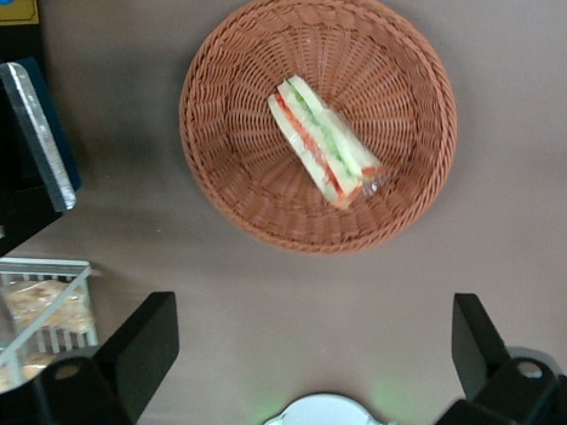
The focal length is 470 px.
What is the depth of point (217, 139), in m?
0.536
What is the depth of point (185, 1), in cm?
51.0
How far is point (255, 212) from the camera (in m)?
0.548
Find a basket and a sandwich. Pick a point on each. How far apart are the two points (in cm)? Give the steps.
Basket: at (223, 181), depth ≈ 53.8 cm
Sandwich: at (327, 147), depth ≈ 45.5 cm
Offset in the image plane ≈ 13.0 cm
Depth offset = 53.8 − 45.5 = 8.3 cm
Total distance = √(offset in the image plane² + depth offset²) = √(13.0² + 8.3²) = 15.4 cm
